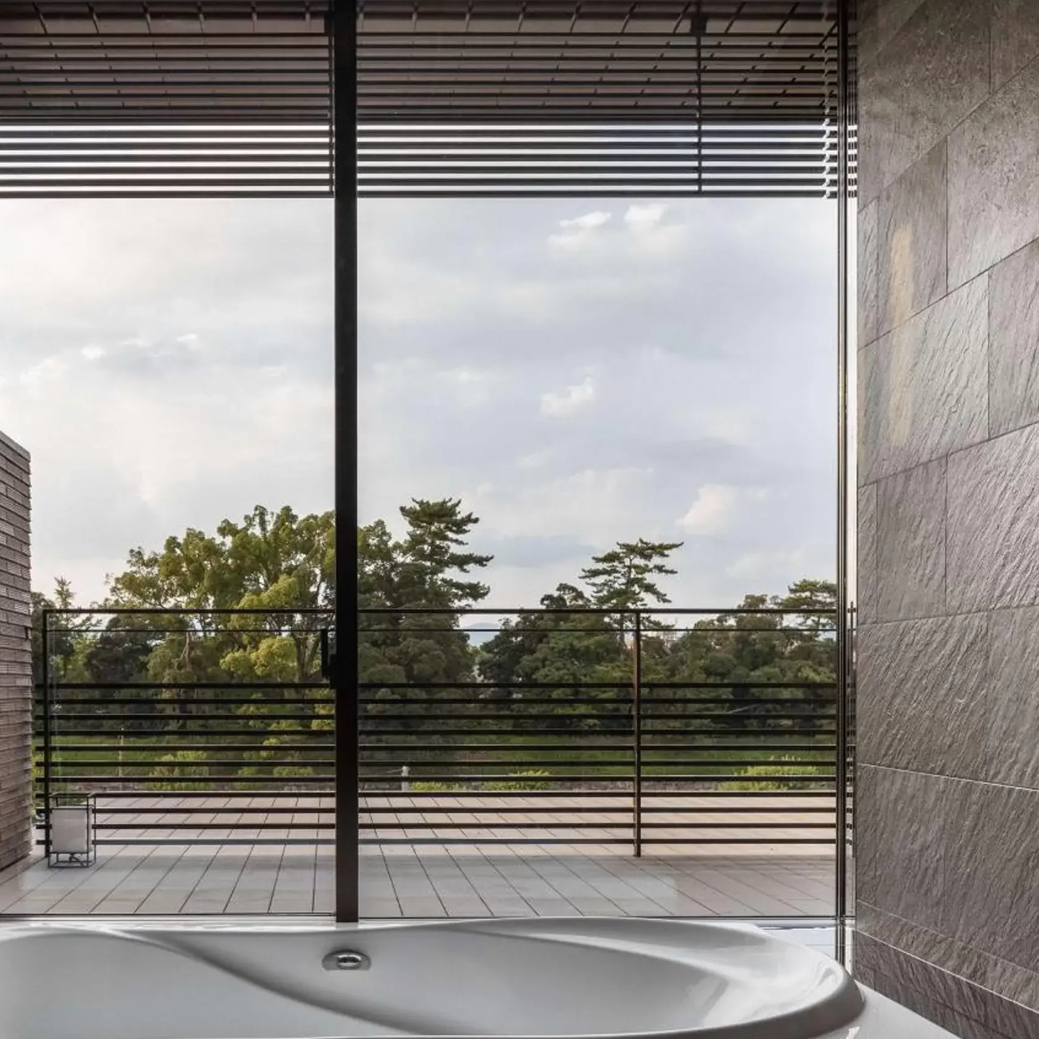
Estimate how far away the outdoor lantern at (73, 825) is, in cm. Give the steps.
Edges: (71, 794), (71, 866)
Physical size ≈ 26.8 cm
Size in the image = 866 − 794 = 72 px
Focal length ≈ 1220 px
Distance from the camera = focal length × physical size ÷ size in the image = 1220 × 26.8 ÷ 72 = 454.1 cm
